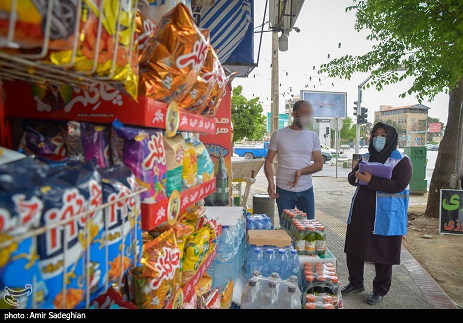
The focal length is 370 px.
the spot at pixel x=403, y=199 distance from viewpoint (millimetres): 2215
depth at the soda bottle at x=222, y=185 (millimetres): 2218
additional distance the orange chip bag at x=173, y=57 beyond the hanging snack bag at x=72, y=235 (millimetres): 255
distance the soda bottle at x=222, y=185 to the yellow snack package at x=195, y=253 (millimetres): 1038
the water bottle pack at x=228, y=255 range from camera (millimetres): 1600
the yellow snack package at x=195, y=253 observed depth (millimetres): 1193
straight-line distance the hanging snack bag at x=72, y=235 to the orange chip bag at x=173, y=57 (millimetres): 502
